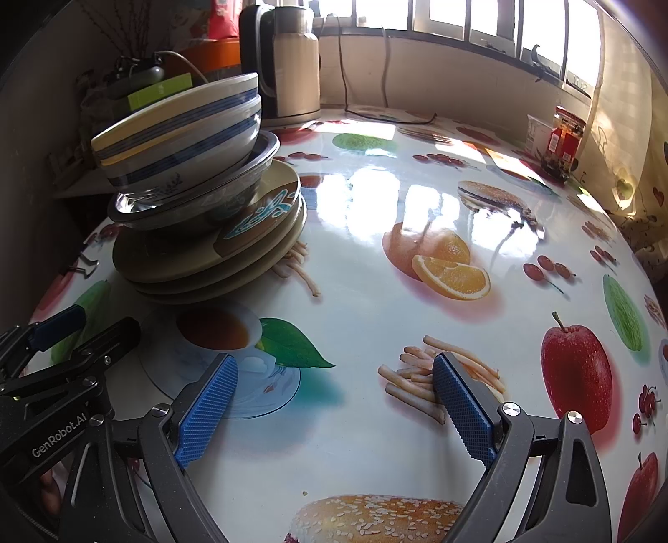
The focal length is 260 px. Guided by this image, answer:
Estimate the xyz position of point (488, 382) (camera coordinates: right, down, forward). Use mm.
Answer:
(78, 50, 106)

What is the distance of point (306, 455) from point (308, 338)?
2.28 inches

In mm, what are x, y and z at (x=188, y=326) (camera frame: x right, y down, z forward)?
(-84, 25, 131)

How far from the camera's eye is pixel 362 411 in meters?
0.102

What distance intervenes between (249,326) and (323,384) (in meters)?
0.051

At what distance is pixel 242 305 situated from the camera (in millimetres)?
140

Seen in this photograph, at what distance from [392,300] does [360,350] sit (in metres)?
0.035

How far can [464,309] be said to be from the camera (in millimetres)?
135

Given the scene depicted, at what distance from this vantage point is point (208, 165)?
10.6 cm

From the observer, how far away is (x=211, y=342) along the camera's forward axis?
124 mm

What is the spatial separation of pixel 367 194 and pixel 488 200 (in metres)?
0.128

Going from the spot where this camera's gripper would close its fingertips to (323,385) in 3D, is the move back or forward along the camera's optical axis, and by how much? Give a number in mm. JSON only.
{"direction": "back", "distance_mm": 19}

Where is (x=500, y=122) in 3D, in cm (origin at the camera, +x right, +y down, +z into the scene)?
(41.9, -40.5, 44.8)

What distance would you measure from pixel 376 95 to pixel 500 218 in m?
0.530

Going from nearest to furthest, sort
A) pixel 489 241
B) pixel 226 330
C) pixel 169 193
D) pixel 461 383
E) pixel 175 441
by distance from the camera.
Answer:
pixel 175 441, pixel 461 383, pixel 169 193, pixel 226 330, pixel 489 241

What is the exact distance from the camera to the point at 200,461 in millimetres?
83

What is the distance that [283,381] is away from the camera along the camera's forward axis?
11.2 centimetres

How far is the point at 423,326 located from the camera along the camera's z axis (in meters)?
0.129

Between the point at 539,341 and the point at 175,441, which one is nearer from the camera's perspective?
the point at 175,441

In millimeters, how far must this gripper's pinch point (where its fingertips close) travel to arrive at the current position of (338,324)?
16

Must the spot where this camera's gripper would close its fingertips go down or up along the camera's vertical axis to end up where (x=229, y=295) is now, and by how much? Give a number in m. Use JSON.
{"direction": "up", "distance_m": 0.029}

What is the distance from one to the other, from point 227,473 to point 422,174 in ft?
0.956

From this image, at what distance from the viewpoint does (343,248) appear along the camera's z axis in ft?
0.551

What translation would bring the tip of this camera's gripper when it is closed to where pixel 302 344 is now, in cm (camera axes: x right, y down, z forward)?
(-1.6, -0.6, -0.5)

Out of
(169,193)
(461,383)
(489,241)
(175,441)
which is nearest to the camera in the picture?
(175,441)

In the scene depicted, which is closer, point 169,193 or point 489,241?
point 169,193

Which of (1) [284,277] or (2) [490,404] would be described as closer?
(2) [490,404]
